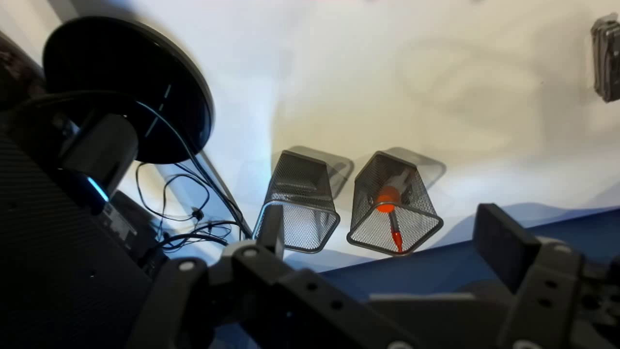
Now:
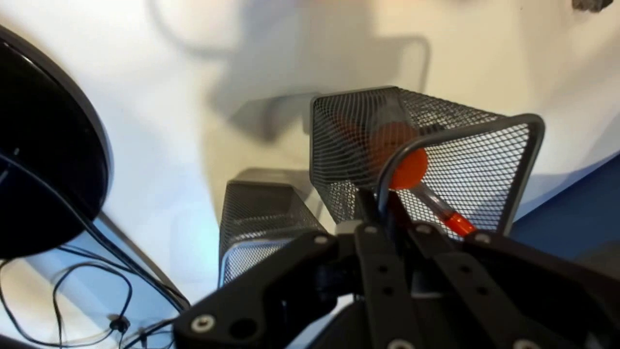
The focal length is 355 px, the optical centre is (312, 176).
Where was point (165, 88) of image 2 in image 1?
[255, 88]
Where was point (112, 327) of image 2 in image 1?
[193, 215]
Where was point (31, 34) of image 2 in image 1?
[184, 45]
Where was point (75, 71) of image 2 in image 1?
[204, 69]
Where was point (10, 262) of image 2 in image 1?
[145, 164]
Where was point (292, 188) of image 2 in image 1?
[326, 166]
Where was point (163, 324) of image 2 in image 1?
[223, 222]
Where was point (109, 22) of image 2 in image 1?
[230, 46]
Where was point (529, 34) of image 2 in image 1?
[546, 101]
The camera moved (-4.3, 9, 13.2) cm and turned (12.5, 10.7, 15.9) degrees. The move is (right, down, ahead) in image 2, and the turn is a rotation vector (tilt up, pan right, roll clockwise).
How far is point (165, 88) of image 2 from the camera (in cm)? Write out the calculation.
Match in image 1: (255, 88)
Lens distortion: small
Without the rotation = (255, 88) rotated by (-12.5, -10.7, -15.9) degrees = (175, 193)
Parallax in y = 193 - 88 = 105 px
Pixels from centre = 193 - 176 = 17 px
Depth = (focal length · move down - pixels from centre · move ahead) / parallax = (355 · 9 - 17 · 13.2) / 105 = (3195 - 224.4) / 105 = 2970.6 / 105 = 28.3 cm
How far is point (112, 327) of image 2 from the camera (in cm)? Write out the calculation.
Match in image 1: (193, 215)
Lens distortion: small
Without the rotation = (193, 215) rotated by (-12.5, -10.7, -15.9) degrees = (133, 350)
Parallax in y = 350 - 327 = 23 px
Pixels from centre = 350 - 176 = 174 px
Depth = (focal length · move down - pixels from centre · move ahead) / parallax = (355 · 9 - 174 · 13.2) / 23 = (3195 - 2296.8) / 23 = 898.2 / 23 = 39.1 cm
